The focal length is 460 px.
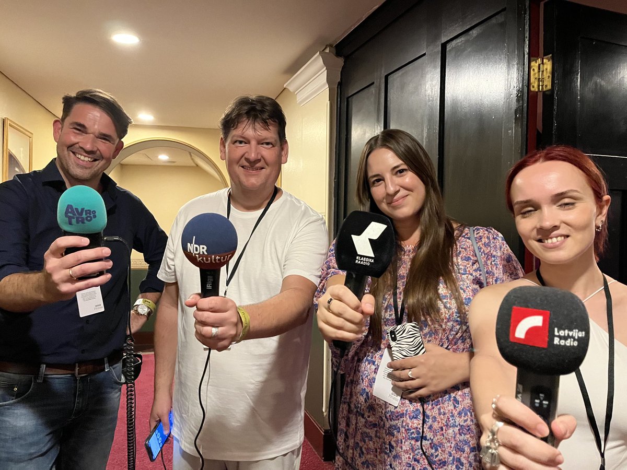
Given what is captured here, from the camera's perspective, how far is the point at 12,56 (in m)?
3.71

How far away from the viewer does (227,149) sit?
5.13ft

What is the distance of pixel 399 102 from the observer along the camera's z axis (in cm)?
256

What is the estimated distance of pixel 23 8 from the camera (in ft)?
9.37

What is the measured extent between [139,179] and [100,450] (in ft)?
33.4

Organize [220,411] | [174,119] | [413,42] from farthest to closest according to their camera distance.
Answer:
[174,119] → [413,42] → [220,411]

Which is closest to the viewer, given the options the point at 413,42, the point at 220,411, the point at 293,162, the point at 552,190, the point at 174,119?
the point at 552,190

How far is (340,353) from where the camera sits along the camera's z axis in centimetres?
111

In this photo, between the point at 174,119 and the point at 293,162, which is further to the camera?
the point at 174,119

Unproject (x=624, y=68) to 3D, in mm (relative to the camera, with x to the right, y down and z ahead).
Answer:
(1199, -641, 1777)

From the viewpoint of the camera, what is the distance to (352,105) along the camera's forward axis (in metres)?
3.20

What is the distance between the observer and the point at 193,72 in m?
4.02

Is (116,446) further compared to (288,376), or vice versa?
(116,446)

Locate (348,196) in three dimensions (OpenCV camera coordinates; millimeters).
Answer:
(245, -270, 3246)

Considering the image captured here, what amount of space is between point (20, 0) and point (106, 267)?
253 cm

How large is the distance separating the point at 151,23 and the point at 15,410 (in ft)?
8.16

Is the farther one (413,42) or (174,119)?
(174,119)

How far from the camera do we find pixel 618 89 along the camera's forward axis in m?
1.76

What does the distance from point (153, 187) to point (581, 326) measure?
37.6 ft

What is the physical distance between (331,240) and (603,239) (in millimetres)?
2573

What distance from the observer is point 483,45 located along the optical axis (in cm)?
188

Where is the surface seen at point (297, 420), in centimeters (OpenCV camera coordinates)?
(-5, 60, 150)

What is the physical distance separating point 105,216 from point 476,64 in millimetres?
1570
